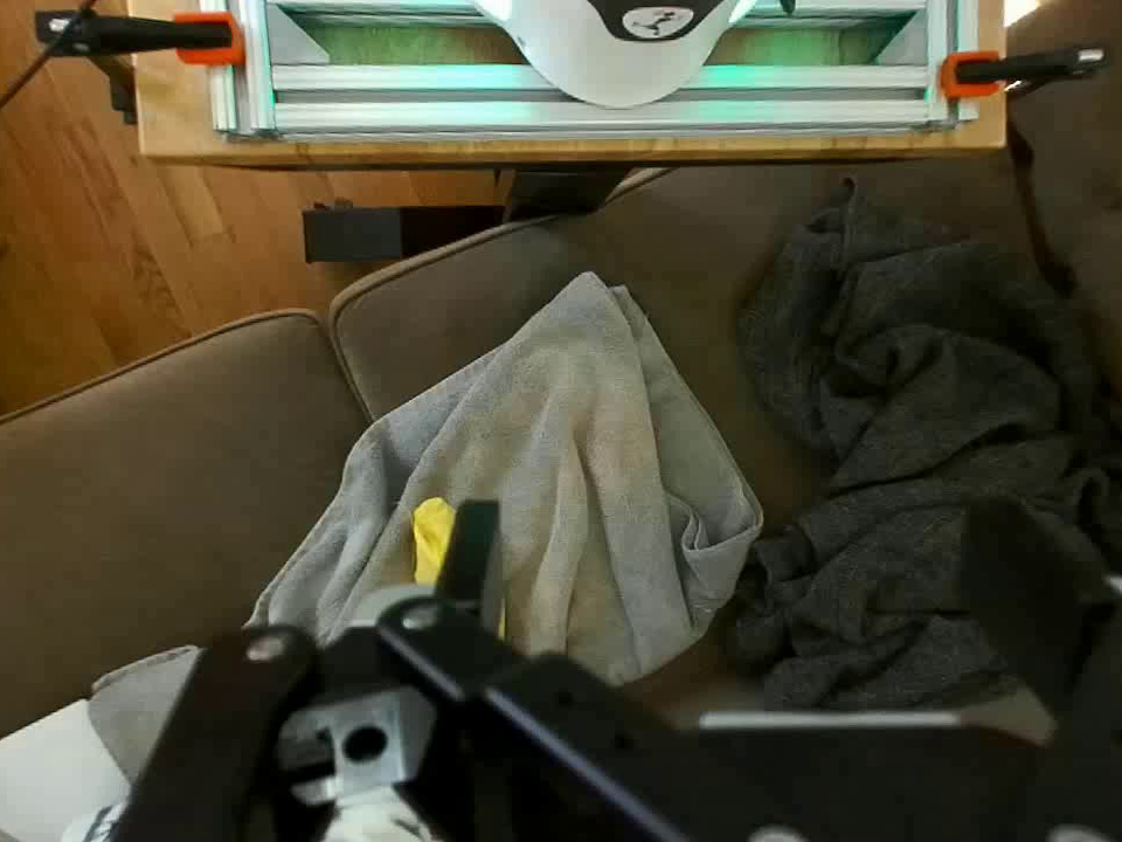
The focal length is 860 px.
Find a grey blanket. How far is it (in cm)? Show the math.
Pixel: (913, 343)
Endpoints: (737, 613), (1073, 313)
Size in the image = √((1073 − 737)² + (613 − 313)²) = 450 px
Physical size ≈ 47.6 cm
Distance from the camera = focal length × physical size ÷ size in the image = 860 × 47.6 ÷ 450 = 91.0 cm
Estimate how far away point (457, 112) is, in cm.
56.2
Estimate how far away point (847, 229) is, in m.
0.869
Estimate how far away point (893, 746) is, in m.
0.093
